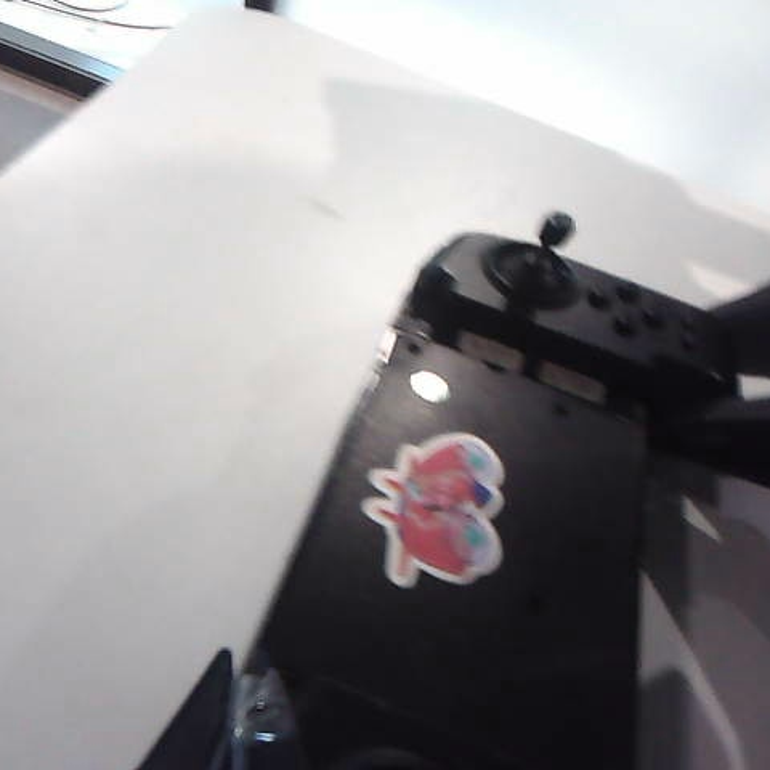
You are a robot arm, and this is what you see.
What is the separation between the fingertips and the pinkish sticker at column 440, row 504? (Unit: centimeters) Return JSON.

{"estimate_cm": 9.3}

